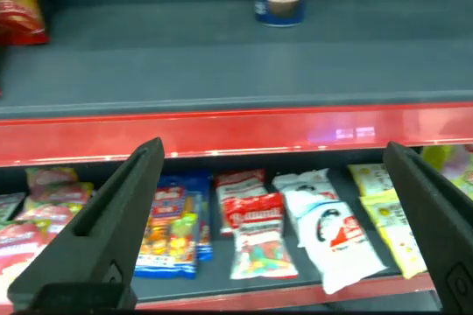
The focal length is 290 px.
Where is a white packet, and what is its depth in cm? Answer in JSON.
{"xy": [341, 253], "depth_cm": 54.6}
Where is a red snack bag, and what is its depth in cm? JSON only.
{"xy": [253, 213], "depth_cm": 61.4}
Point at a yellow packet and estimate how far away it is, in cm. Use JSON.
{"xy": [382, 206], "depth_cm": 64.2}
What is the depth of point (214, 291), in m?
0.532
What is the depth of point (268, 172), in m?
0.714
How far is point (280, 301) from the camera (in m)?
0.554
